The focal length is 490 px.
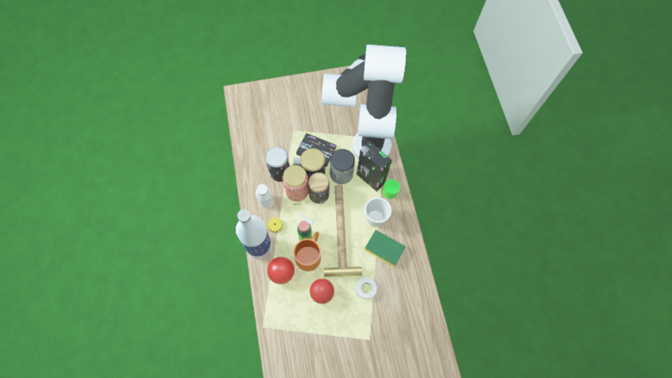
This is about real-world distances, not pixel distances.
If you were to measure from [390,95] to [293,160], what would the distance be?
0.378m

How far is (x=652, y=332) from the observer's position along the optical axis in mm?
2194

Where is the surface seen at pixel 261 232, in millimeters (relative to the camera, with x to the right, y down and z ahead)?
(-192, 114, 1279)

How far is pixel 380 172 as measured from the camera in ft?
4.598

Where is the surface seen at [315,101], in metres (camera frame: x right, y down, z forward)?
(-0.069, -0.294, 1.652)

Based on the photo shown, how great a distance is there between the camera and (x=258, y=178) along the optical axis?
1.546 metres

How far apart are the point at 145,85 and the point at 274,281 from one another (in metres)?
1.697

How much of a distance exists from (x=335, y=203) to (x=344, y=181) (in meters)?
0.074

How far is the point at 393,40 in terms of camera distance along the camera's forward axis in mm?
2745

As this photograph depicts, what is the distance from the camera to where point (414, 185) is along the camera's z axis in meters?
2.428

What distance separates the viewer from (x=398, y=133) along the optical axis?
253.2 cm

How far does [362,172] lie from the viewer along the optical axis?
4.935 ft

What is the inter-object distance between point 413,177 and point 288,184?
116.2 centimetres

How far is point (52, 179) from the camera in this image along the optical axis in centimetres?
240.3

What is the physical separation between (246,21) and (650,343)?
2543 mm

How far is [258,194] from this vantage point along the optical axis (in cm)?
143.1

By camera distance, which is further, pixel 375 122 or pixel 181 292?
pixel 181 292

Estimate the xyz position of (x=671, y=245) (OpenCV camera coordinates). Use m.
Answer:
(1.568, 0.265, 2.341)

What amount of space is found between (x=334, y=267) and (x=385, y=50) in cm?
61.7
